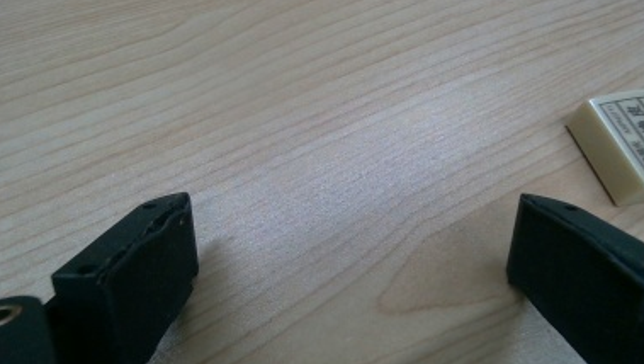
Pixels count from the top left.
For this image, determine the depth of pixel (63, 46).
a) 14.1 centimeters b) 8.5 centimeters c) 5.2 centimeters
a

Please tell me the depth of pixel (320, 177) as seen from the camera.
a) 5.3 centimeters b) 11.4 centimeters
b

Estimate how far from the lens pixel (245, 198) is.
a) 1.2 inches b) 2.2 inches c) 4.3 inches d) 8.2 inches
c

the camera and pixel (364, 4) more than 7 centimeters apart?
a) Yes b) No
a

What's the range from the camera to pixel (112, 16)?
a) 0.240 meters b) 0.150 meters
b

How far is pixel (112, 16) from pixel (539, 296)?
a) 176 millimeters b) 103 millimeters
a

